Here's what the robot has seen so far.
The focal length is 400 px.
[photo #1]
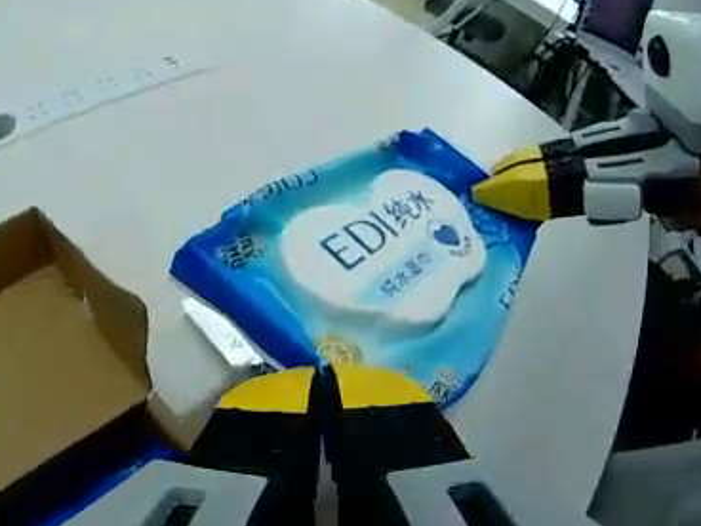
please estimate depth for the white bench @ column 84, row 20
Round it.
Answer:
About 38 cm from the camera.
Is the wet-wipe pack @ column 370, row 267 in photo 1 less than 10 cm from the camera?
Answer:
No
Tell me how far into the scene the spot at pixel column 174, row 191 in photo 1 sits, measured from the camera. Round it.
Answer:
Estimated at 30 cm.
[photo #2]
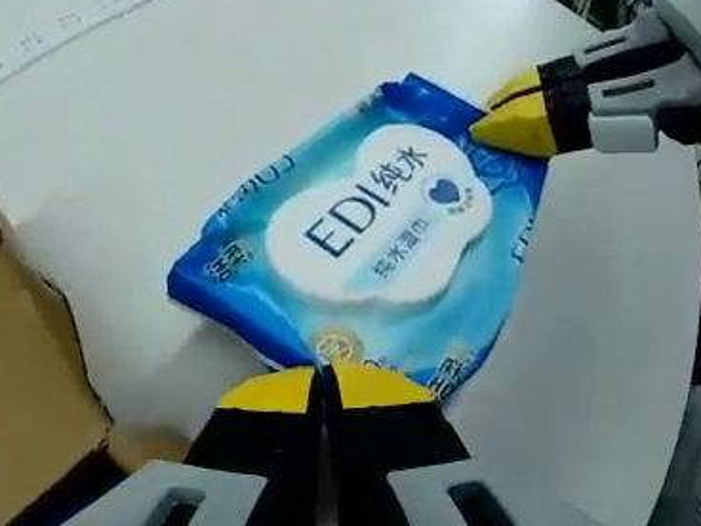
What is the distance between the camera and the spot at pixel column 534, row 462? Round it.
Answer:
The spot at pixel column 534, row 462 sits about 18 cm away.
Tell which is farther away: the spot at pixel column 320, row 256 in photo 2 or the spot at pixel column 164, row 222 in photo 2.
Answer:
I think the spot at pixel column 164, row 222 in photo 2.
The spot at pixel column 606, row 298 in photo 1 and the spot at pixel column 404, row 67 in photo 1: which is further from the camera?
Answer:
the spot at pixel column 404, row 67 in photo 1
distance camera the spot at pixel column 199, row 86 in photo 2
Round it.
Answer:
Roughly 24 cm from the viewpoint.
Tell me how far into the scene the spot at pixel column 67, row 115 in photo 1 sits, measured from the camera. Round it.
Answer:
The spot at pixel column 67, row 115 in photo 1 sits about 29 cm away.
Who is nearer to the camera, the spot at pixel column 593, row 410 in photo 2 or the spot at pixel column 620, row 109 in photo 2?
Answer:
Looks like the spot at pixel column 620, row 109 in photo 2.
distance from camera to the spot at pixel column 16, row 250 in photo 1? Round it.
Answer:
The depth is 19 cm.
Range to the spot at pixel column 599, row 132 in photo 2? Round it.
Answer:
Close to 14 cm.
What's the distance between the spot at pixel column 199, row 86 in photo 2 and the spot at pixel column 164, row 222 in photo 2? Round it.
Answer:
Best guess: 11 cm.
